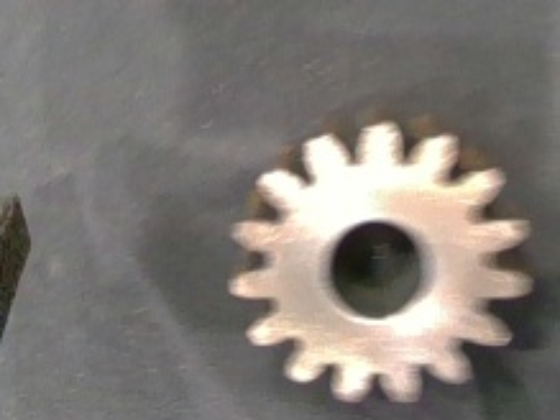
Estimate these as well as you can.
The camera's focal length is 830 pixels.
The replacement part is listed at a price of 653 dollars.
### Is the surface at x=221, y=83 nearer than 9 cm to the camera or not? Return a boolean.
False

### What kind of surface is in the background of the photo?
It is a plain, dull grey surface.

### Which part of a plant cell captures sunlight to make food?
The chloroplast

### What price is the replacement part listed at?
The replacement part is listed at 653 dollars.

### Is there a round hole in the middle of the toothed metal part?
Yes, it has a round hole through its center.

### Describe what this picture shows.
A slightly blurry, shiny metal gear with a round center hole is seen against a grey surface, with part of a dark object at the left edge.

